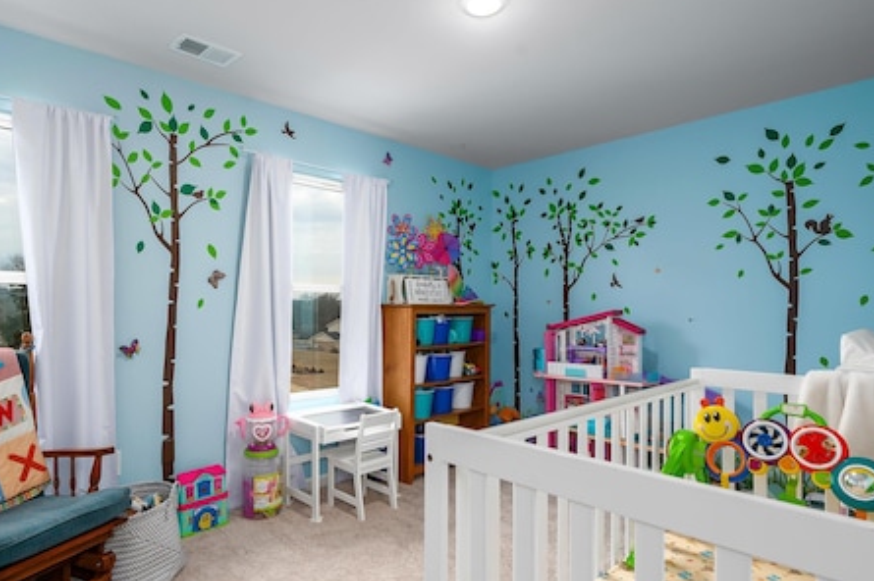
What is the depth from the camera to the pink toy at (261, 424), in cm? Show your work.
Edges: (234, 423), (288, 423)
Physical span across the view ~ 30.1 cm
Apparent span = 288 - 234 = 54 px
Focal length ~ 510 px
Depth = focal length * physical span / apparent span = 510 * 30.1 / 54 = 284.3 cm
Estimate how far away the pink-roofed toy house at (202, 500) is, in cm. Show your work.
Edges: (202, 466), (202, 531)
Physical span across the view ~ 34.1 cm
Apparent span = 531 - 466 = 65 px
Depth = focal length * physical span / apparent span = 510 * 34.1 / 65 = 267.6 cm
